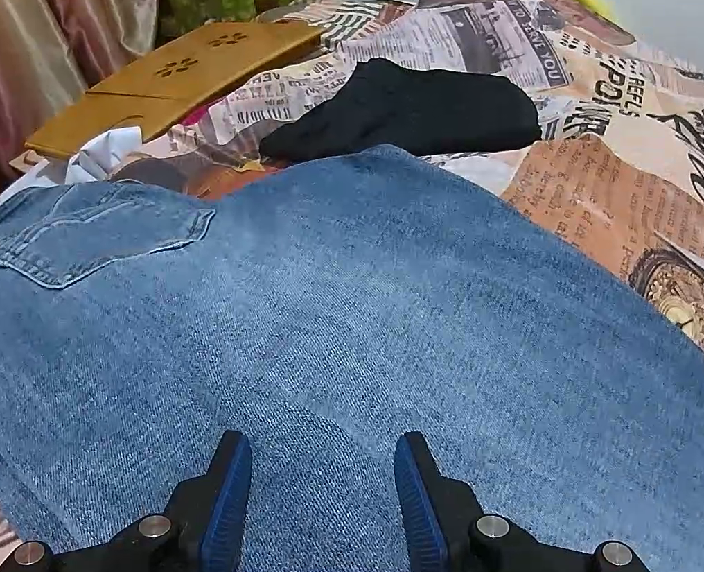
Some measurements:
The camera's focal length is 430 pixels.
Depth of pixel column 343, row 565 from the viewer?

9 cm

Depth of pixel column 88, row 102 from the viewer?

62 cm

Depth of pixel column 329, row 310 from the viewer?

15 cm

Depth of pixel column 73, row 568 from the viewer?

6 cm

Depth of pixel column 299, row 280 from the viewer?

17 cm

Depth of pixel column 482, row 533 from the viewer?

7 cm

